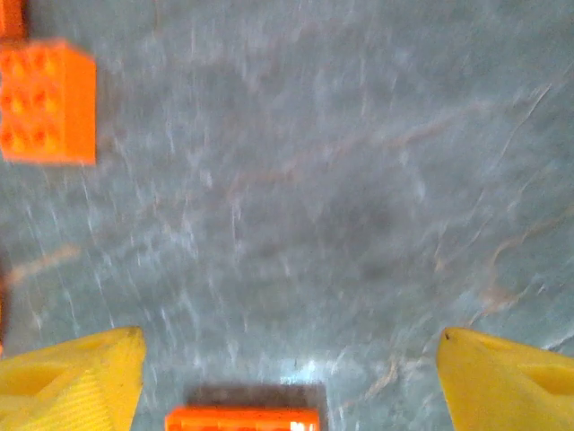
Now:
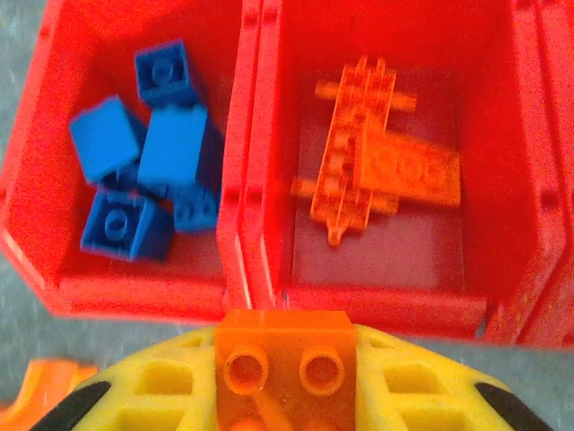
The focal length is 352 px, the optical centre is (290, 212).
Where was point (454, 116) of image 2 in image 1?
out of view
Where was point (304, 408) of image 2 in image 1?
moved
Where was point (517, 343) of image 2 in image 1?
out of view
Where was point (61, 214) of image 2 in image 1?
out of view
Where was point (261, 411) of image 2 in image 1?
moved
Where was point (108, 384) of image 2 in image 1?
on the gripper
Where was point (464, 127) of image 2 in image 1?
out of view
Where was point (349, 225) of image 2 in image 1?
out of view
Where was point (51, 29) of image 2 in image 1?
out of view
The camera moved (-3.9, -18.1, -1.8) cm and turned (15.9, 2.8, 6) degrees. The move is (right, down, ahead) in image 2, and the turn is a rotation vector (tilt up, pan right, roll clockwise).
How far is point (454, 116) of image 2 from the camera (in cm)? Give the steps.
Match in image 1: out of view, so can't triangulate
Depth: about 21.7 cm
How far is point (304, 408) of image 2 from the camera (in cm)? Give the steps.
Match in image 1: it moved, so can't triangulate
Depth: about 7.2 cm
